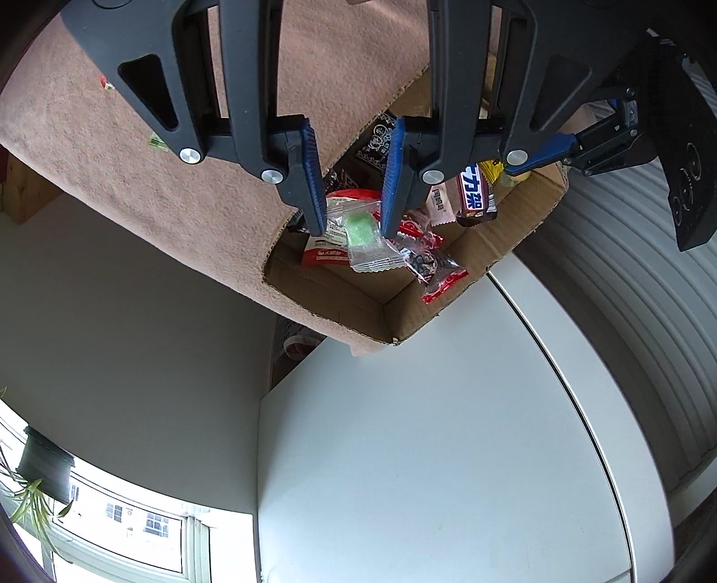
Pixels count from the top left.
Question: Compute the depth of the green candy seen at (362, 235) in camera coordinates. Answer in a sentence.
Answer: It's roughly 12 centimeters from the lens.

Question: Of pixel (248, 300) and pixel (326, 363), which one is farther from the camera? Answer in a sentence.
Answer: My answer is pixel (248, 300).

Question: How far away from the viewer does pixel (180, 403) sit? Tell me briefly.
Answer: Around 50 centimeters.

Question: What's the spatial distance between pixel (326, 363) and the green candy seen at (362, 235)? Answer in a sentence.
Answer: They're about 43 centimeters apart.

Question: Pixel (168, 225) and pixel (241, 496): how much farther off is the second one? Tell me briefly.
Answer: Close to 23 centimeters.

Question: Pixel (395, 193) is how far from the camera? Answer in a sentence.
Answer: The depth is 9 centimeters.

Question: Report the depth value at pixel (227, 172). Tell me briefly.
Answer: Depth: 21 centimeters.

